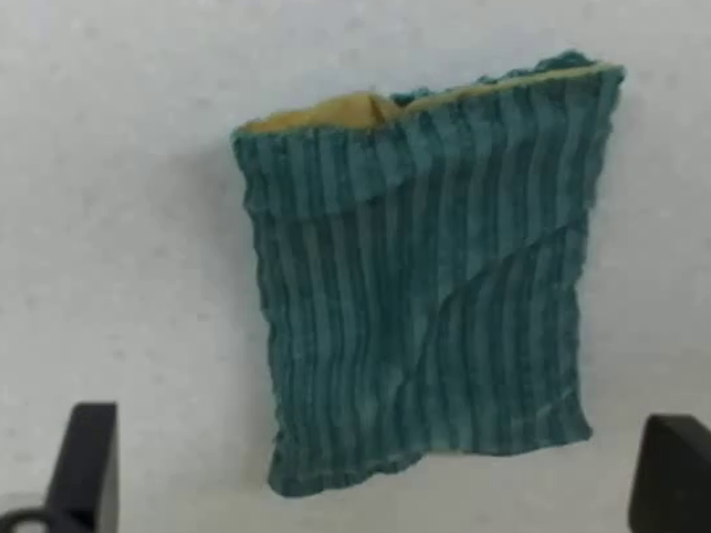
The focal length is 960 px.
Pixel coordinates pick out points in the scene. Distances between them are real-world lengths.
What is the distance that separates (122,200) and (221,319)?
1.62 inches

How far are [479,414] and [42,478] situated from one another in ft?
0.412

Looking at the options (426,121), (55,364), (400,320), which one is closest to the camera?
(426,121)

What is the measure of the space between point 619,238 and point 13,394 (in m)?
0.164

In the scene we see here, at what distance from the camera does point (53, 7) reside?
0.217 meters

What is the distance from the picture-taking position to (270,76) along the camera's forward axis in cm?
22.8

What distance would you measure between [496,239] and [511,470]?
3.41 inches

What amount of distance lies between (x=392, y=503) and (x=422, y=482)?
0.011 m

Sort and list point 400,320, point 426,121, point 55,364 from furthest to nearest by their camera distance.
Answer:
point 55,364 → point 400,320 → point 426,121

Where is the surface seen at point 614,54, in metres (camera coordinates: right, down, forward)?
(0.057, -0.047, 0.233)

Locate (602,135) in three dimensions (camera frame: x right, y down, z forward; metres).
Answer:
(0.050, -0.027, 0.215)

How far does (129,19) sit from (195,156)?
0.035m

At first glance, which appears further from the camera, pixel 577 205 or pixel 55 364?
pixel 55 364

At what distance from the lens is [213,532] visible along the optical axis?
0.915 ft

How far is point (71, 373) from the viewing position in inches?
10.02

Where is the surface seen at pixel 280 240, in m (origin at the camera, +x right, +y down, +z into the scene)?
(-0.017, -0.006, 0.216)

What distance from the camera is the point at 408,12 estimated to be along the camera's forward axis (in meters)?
0.225

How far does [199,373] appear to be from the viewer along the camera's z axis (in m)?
0.258

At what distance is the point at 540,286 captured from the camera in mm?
229

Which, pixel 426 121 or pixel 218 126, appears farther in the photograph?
pixel 218 126

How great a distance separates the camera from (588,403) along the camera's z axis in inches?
10.62

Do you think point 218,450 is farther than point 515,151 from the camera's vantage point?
Yes

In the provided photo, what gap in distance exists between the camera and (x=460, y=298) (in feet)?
0.742
